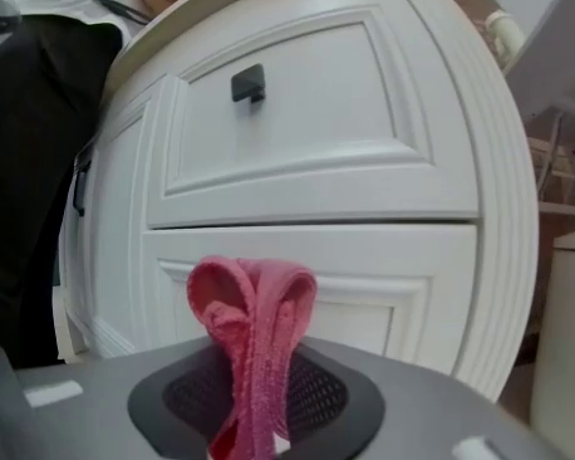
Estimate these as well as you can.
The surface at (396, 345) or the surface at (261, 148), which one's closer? The surface at (396, 345).
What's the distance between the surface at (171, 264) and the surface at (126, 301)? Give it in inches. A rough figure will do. 6 in.
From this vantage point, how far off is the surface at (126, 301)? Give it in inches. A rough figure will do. 8 in.
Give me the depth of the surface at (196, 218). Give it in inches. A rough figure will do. 6 in.
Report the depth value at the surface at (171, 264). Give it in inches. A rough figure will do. 6 in.
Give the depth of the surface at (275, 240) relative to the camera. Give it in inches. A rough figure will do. 5 in.
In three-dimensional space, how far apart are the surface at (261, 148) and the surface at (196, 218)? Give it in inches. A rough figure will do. 3 in.
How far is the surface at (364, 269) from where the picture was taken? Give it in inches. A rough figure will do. 4 in.
